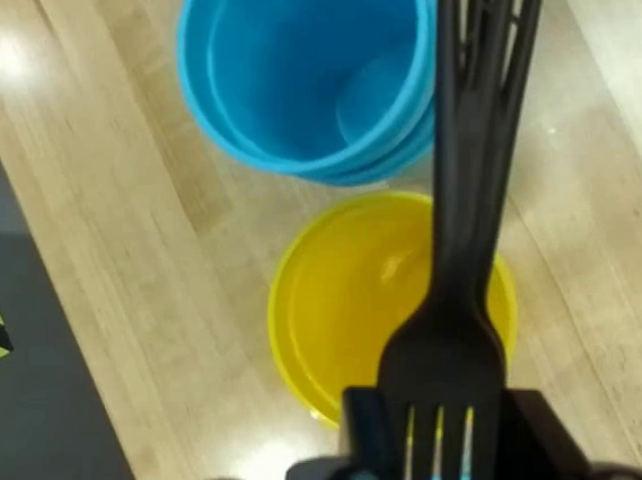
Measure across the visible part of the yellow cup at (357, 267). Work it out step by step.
Actual size ≈ 8.0 cm
Endpoints: (290, 389), (400, 191)
Size in the image = √((400 - 290)² + (389 - 191)²) = 227 px
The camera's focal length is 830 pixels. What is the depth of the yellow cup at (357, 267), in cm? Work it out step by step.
Depth = focal length × actual size / size in the image = 830 × 8.0 / 227 = 29.3 cm
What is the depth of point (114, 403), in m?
0.474
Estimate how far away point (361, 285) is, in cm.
30.7
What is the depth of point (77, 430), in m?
1.692
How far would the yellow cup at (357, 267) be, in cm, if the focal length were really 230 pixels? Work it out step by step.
Depth = focal length × actual size / size in the image = 230 × 8.0 / 227 = 8.1 cm
